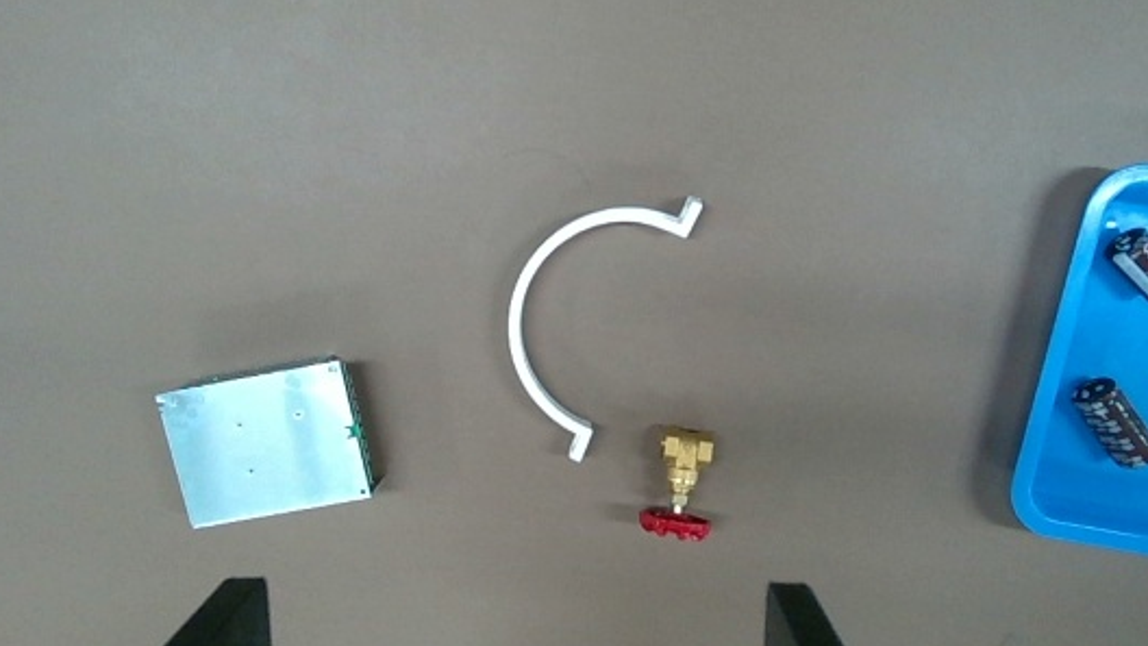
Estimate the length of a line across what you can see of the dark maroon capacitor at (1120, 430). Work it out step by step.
Physical span ≈ 6.9 cm
Edges: (1086, 380), (1144, 465)
Apparent span = √((1144 - 1086)² + (465 - 380)²) = 103 px
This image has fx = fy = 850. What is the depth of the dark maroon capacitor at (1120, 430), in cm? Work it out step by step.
Depth = focal length · physical span / apparent span = 850 · 6.9 / 103 = 56.9 cm
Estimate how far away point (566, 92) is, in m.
0.576
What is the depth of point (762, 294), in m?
0.596
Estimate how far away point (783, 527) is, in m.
0.621
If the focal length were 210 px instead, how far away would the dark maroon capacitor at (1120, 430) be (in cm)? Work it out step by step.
Depth = focal length · physical span / apparent span = 210 · 6.9 / 103 = 14.1 cm
